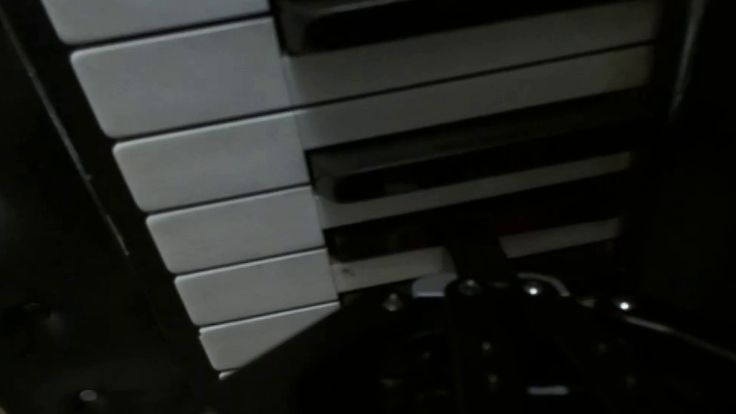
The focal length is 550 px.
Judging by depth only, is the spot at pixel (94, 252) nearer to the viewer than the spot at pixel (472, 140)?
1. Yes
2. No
2
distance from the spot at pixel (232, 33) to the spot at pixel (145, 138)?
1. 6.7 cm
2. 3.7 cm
2
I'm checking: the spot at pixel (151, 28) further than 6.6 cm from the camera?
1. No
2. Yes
2
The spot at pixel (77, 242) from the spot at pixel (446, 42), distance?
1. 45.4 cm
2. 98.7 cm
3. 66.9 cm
1
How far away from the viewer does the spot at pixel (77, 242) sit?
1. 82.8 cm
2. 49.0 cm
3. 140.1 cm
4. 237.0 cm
2
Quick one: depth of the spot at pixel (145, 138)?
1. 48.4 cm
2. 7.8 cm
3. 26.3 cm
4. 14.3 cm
4
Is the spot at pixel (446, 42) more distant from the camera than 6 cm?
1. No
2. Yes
2
